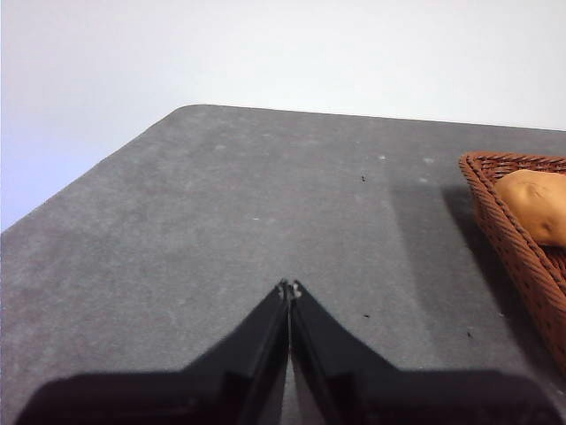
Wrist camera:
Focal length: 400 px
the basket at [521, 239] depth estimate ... 28.9 cm.
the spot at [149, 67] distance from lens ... 72.6 cm.
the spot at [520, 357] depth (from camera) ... 26.8 cm.
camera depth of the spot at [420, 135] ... 65.1 cm.
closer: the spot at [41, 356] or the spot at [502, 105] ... The spot at [41, 356].
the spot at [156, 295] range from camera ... 30.2 cm.
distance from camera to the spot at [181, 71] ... 72.2 cm.
